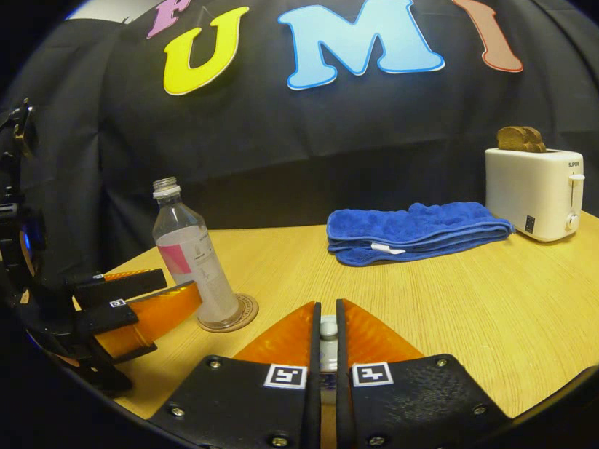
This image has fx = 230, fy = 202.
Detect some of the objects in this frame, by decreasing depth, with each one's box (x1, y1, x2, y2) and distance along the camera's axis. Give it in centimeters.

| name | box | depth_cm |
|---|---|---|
| colorful letter cutout | [164, 7, 249, 95] | 53.9 |
| blue towel | [326, 202, 515, 266] | 37.7 |
| round woven coaster | [197, 293, 258, 333] | 25.2 |
| clear plastic bottle | [153, 177, 244, 328] | 18.8 |

